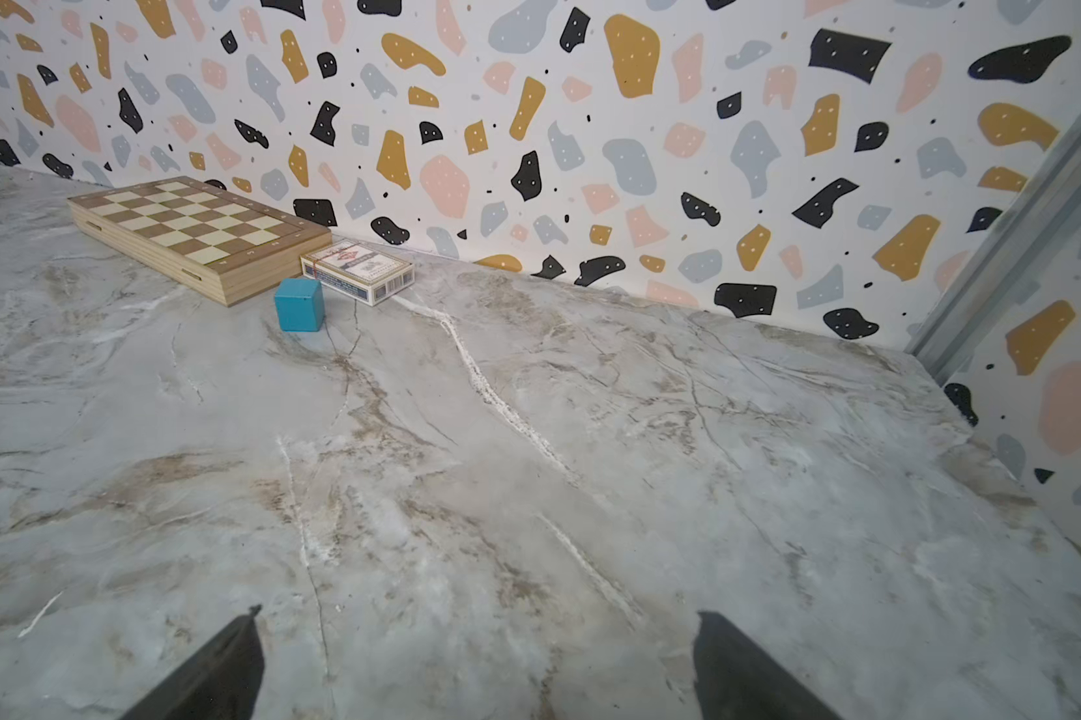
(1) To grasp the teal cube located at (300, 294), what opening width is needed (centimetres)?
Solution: Just about 3.5 centimetres.
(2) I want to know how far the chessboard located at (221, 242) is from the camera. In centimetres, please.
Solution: It's 38.7 centimetres away.
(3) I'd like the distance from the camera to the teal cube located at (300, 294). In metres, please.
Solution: It's about 0.334 metres away.
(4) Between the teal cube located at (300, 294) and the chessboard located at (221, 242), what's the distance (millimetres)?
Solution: Approximately 118 millimetres.
